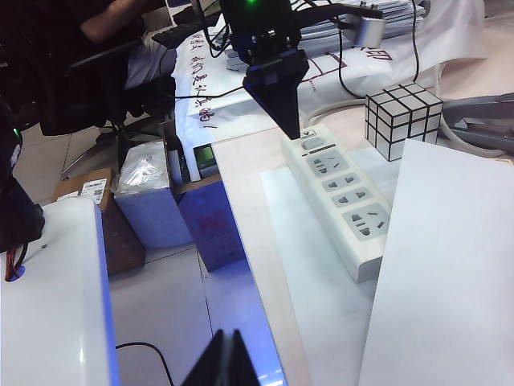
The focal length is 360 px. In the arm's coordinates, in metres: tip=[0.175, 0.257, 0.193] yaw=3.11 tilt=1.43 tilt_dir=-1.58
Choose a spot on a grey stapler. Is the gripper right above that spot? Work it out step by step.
Grey stapler: pixel (480, 120)
Where the gripper would land: below the picture
Gap right in the picture ≈ 0.215 m
Gap up in the picture ≈ 0.297 m
Picture right, in the arm's axes = (cos(yaw), sin(yaw)) = (cos(3.11), sin(3.11)) = (-1.000, 0.032)
Picture up, in the arm's axes = (-sin(yaw), cos(yaw)) = (-0.032, -1.000)
Move = gap right × picture right + gap up × picture up = 0.215 × (-1.000, 0.032) + 0.297 × (-0.032, -1.000) = (-0.225, -0.290) m
Target = tip + move = (0.175, 0.257) + (-0.225, -0.290) = (-0.050, -0.033) m
Distance to move = √((-0.225)² + (-0.290)²) = 0.367 m
Lined up (within 0.02 m)? 0.367 ≥ 0.02, so no
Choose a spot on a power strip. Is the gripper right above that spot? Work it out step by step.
Power strip: pixel (352, 209)
Where the gripper would land: below the picture
Gap right in the picture ≈ 0.064 m
Gap up in the picture ≈ 0.184 m
Picture right, in the arm's axes = (cos(yaw), sin(yaw)) = (cos(3.11), sin(3.11)) = (-1.000, 0.032)
Picture up, in the arm's axes = (-sin(yaw), cos(yaw)) = (-0.032, -1.000)
Move = gap right × picture right + gap up × picture up = 0.064 × (-1.000, 0.032) + 0.184 × (-0.032, -1.000) = (-0.070, -0.182) m
Target = tip + move = (0.175, 0.257) + (-0.070, -0.182) = (0.105, 0.075) m
Distance to move = √((-0.070)² + (-0.182)²) = 0.195 m
Lined up (within 0.02 m)? 0.195 ≥ 0.02, so no
